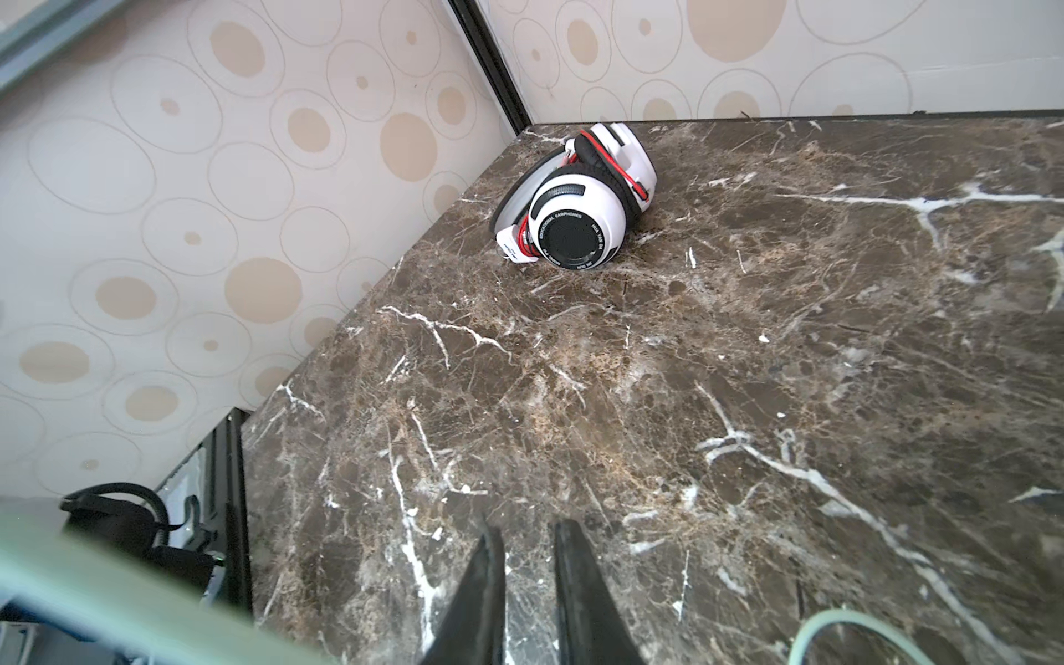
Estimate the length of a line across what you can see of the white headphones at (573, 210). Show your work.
Actual size ~ 17.9 cm
Endpoints: (509, 259), (647, 155)
Size in the image = sqrt((647 - 509)**2 + (259 - 155)**2) = 173 px
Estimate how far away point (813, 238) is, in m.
0.301
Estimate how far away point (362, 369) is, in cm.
51.4
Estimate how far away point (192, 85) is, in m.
0.490
